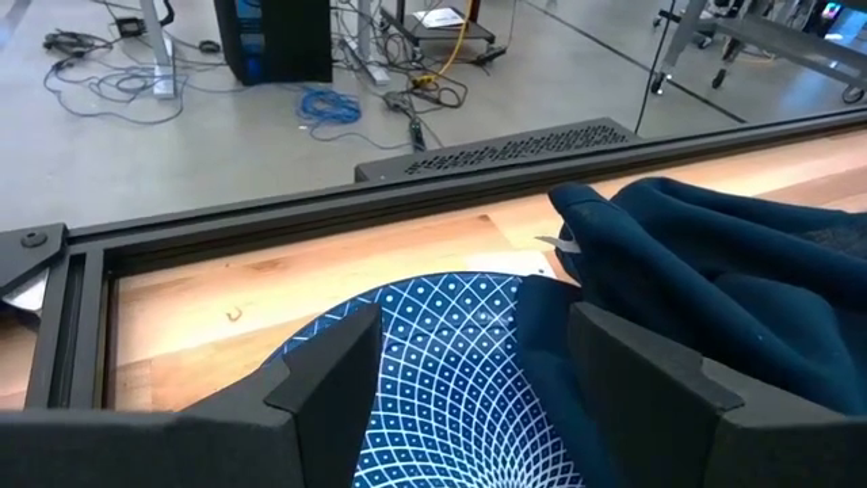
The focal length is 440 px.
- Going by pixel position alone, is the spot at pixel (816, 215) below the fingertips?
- No.
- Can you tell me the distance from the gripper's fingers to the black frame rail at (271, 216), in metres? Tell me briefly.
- About 0.178 meters from the black frame rail at (271, 216).
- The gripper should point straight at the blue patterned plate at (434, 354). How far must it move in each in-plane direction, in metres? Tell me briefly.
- That's 0.012 meters to the left and 0.056 meters down.
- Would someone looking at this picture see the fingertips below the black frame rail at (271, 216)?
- Yes.
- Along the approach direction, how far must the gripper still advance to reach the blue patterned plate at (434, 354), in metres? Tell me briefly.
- 0.072 meters forward.
